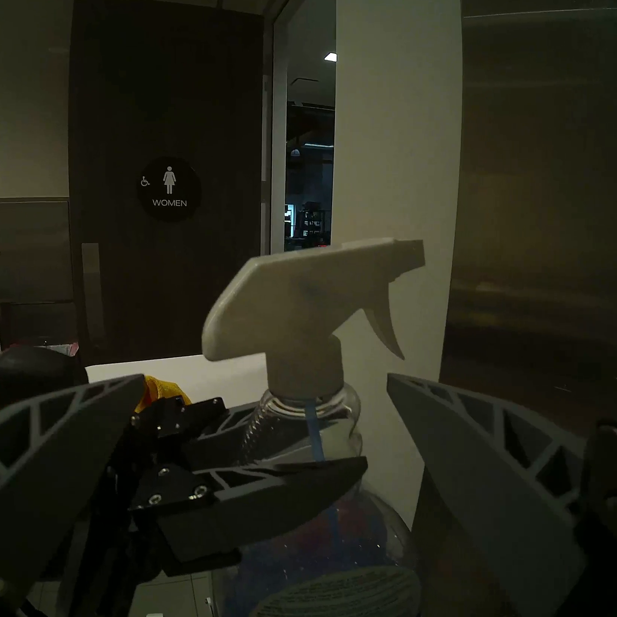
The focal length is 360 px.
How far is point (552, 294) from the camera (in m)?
0.170
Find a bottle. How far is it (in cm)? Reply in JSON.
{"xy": [334, 586], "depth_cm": 13.2}
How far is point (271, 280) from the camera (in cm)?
12.2
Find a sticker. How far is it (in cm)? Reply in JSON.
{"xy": [168, 185], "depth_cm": 169.8}
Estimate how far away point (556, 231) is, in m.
0.166
